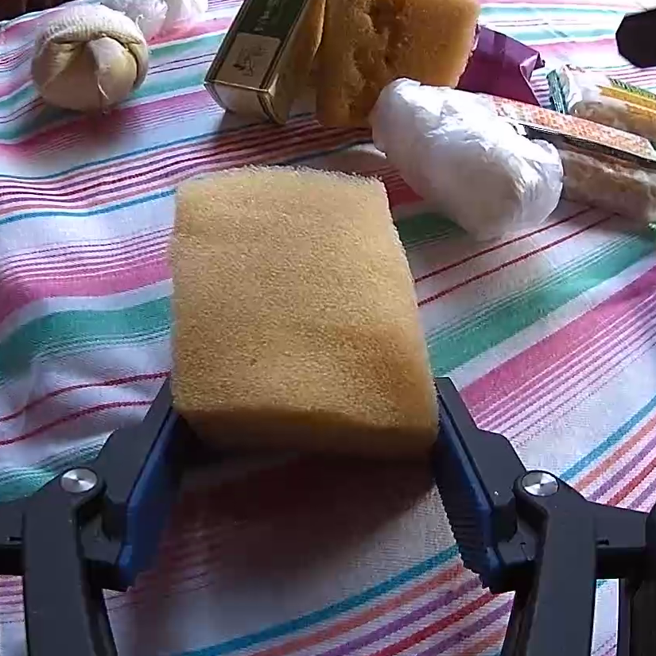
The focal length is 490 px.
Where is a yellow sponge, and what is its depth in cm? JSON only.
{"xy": [295, 308], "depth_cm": 10.2}
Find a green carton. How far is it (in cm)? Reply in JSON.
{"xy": [267, 37], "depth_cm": 18.6}
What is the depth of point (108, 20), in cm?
19.3
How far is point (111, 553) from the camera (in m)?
0.062
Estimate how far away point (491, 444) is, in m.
0.085
